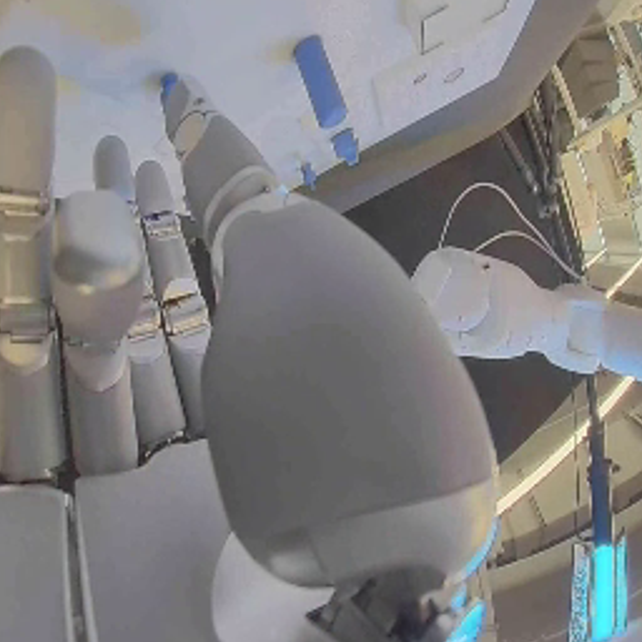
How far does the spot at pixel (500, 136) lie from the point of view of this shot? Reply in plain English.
Somewhere near 762 mm.
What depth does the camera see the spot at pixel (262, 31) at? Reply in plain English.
About 140 mm from the camera.
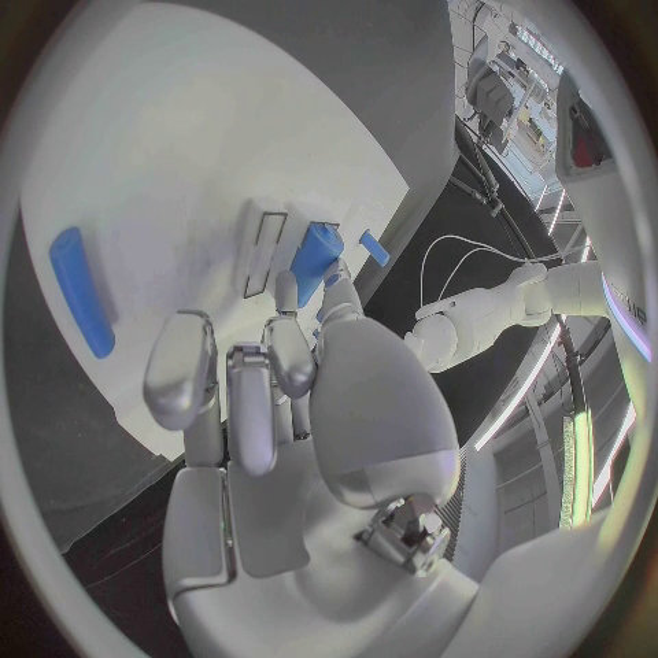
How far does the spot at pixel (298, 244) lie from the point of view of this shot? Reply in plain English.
Somewhere near 129 mm.
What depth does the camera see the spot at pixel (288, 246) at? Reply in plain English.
About 124 mm from the camera.
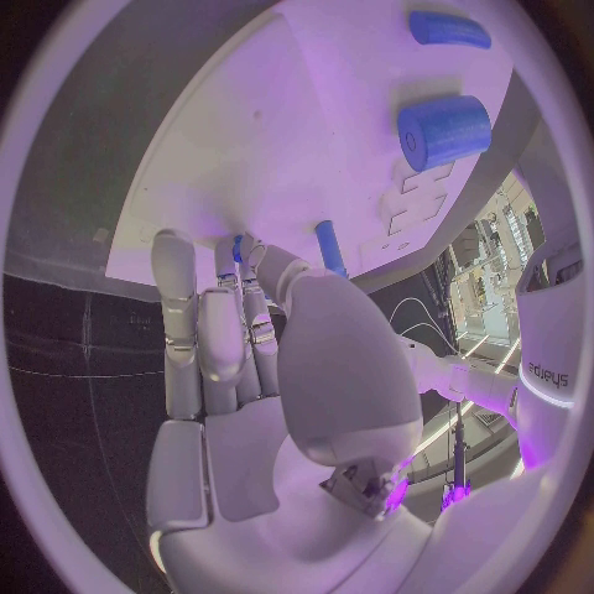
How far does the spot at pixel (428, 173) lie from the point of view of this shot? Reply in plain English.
Somewhere near 99 mm.
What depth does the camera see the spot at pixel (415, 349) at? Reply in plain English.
About 338 mm from the camera.
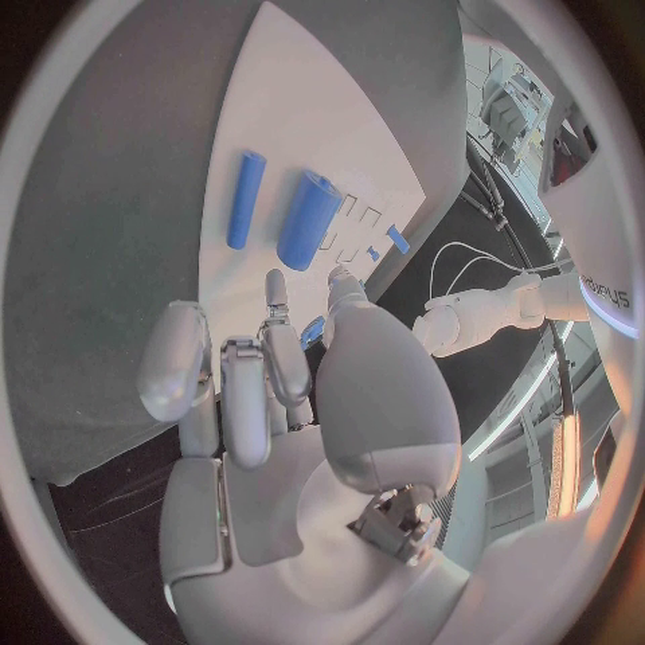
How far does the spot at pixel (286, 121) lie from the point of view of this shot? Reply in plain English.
Somewhere near 82 mm.
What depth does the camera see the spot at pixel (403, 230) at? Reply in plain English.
About 370 mm from the camera.
